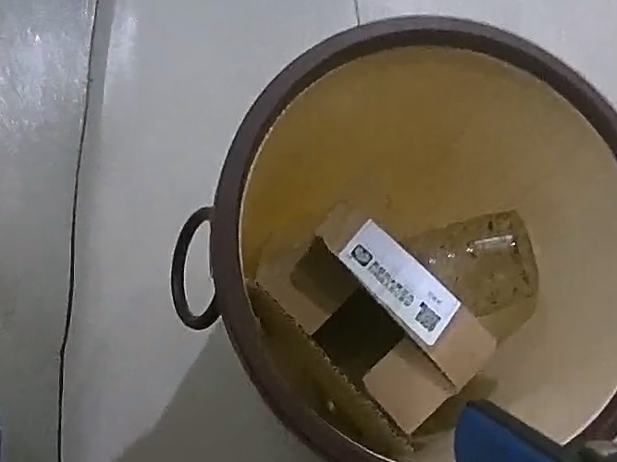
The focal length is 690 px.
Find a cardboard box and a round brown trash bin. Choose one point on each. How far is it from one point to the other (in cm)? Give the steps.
Cardboard box: pixel (379, 379), depth ≈ 38.2 cm
Round brown trash bin: pixel (457, 116), depth ≈ 39.9 cm
Offset in the image plane ≈ 16.4 cm
Depth offset = 39.9 - 38.2 = 1.7 cm
Total distance = sqrt(offset in the image plane^2 + depth offset^2) = sqrt(16.4^2 + 1.7^2) = 16.5 cm
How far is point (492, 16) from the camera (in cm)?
65.7
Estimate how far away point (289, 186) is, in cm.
38.7
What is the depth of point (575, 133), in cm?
36.2
